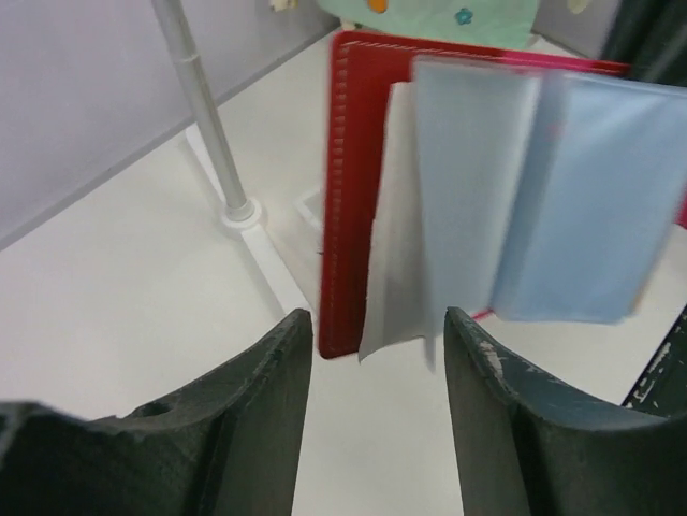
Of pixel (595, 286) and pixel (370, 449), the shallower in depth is pixel (595, 286).
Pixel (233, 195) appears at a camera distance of 58 cm.
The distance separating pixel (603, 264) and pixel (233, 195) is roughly 47 cm.
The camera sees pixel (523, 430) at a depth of 6 cm.
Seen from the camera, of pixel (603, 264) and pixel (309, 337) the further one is pixel (603, 264).
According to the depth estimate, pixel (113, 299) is 59 cm from the camera.
